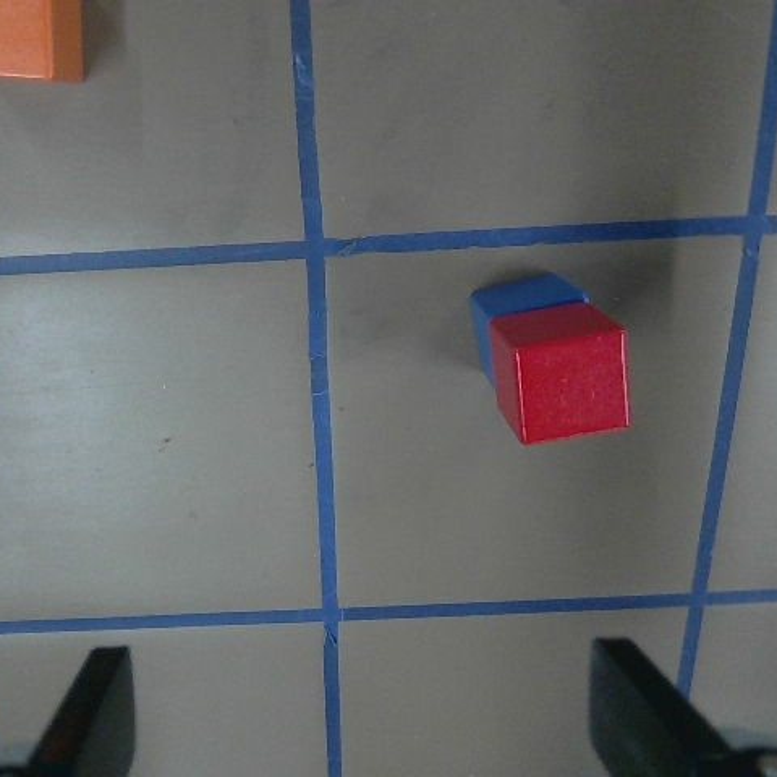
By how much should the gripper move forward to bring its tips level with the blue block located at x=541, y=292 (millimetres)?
238 mm
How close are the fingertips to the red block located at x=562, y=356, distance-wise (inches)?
8.3 in
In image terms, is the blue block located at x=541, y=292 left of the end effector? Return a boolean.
False
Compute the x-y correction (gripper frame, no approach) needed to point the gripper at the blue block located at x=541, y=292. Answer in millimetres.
Right: 111 mm; up: 82 mm
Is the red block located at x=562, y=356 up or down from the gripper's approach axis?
Up
